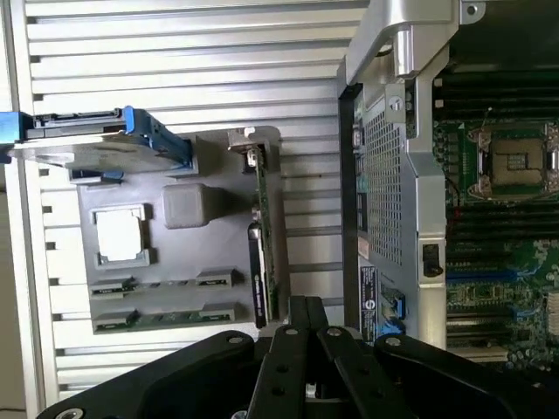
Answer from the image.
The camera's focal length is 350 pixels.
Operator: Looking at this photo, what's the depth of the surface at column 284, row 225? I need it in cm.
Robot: 37.3 cm.
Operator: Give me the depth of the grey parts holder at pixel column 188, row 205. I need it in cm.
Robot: 22.6 cm.
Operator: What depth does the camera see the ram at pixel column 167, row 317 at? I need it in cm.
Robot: 36.1 cm.
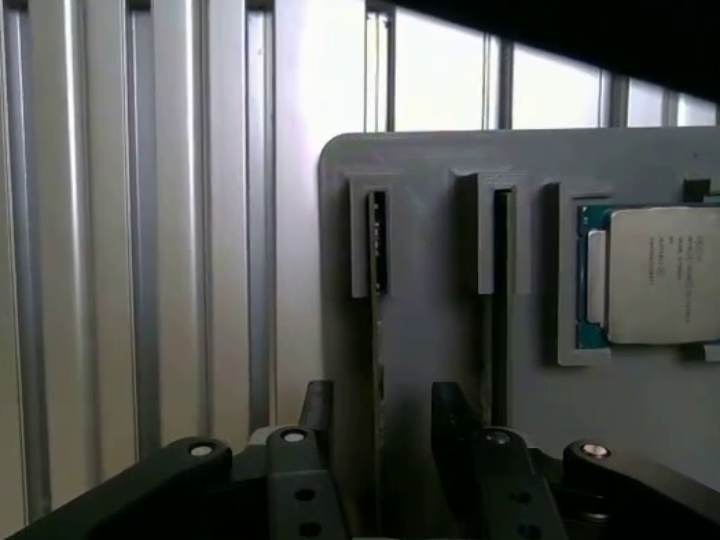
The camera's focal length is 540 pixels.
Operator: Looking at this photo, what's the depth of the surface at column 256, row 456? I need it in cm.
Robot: 10.8 cm.
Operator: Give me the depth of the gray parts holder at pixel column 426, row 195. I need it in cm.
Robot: 17.7 cm.
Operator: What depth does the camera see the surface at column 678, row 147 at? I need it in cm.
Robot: 18.0 cm.
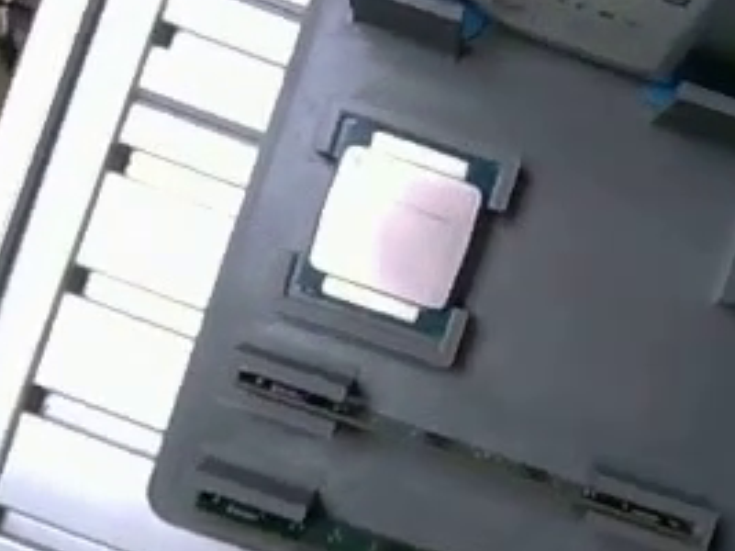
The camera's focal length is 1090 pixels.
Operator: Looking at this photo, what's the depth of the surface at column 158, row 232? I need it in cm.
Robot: 34.0 cm.
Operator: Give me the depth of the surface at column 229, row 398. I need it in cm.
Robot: 30.5 cm.
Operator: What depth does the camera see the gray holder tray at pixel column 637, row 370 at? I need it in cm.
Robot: 31.9 cm.
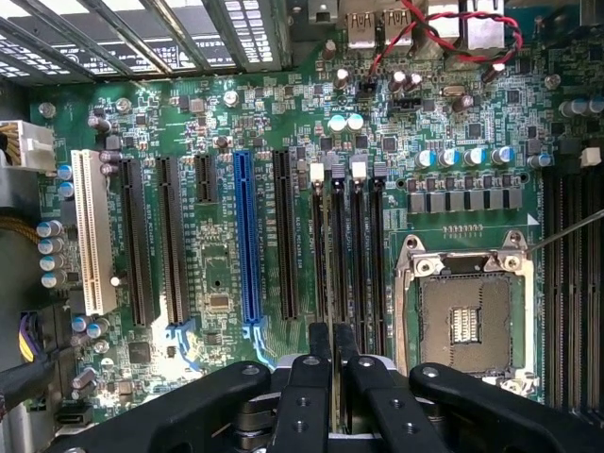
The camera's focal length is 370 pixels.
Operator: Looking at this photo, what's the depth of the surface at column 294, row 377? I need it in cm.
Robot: 10.1 cm.
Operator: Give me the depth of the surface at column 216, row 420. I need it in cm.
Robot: 9.1 cm.
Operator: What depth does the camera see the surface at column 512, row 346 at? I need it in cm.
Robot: 20.5 cm.
